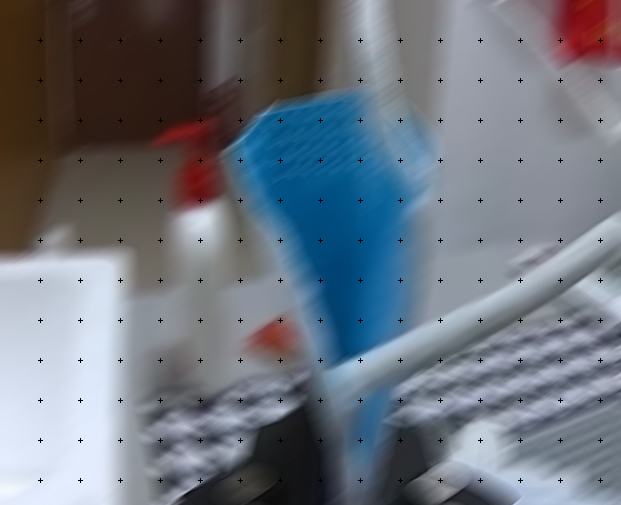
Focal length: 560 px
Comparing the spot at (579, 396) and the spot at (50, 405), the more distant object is the spot at (579, 396).
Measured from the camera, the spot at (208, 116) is 3.83m away.
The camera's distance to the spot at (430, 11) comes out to 1.37m.
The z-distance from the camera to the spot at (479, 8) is 1.32m.
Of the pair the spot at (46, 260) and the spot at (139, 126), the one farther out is the spot at (139, 126).
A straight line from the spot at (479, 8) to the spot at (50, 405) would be 1.39m long.
